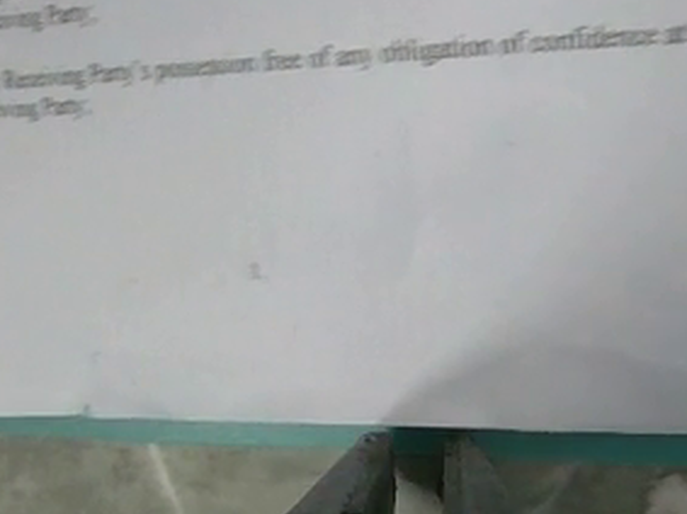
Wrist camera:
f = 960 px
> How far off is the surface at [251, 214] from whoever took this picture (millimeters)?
152 millimeters.
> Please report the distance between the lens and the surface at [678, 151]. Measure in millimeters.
126 millimeters.
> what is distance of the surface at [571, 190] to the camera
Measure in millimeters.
132 millimeters.
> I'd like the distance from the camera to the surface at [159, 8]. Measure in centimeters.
15.0 centimeters.
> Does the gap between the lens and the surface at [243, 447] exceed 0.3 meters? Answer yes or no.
No.
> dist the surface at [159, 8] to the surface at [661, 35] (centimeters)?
7.4 centimeters.
